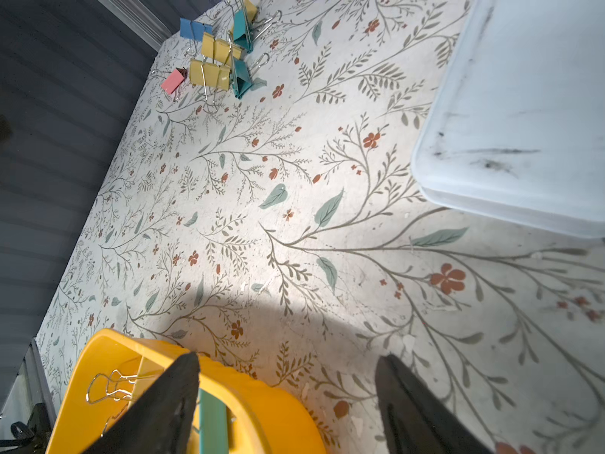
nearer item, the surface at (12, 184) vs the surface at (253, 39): the surface at (253, 39)
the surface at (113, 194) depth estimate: 50.2 cm
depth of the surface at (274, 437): 11.6 cm
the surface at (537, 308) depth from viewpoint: 12.3 cm
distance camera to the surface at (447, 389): 13.1 cm
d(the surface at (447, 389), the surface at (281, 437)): 8.4 cm
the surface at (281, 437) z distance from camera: 11.9 cm
